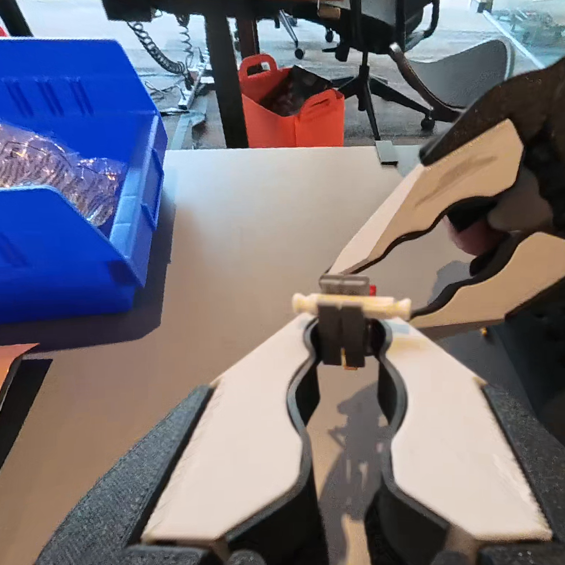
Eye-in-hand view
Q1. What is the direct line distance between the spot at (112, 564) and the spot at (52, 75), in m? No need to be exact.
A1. approximately 0.42 meters

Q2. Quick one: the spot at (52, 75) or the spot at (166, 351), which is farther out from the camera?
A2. the spot at (52, 75)

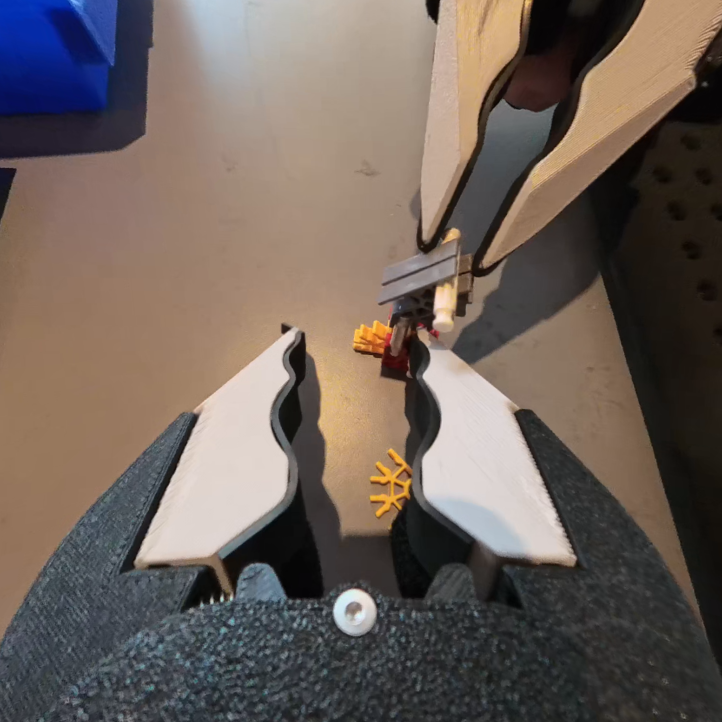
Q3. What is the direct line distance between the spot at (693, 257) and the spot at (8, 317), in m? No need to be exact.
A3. approximately 0.32 meters

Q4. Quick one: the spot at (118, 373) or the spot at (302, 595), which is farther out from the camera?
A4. the spot at (118, 373)

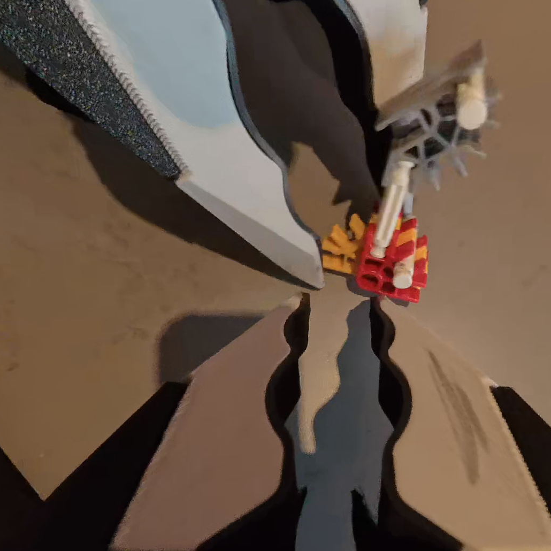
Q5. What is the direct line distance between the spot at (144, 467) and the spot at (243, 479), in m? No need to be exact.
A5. approximately 0.02 meters

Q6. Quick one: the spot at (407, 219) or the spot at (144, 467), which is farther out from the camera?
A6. the spot at (407, 219)

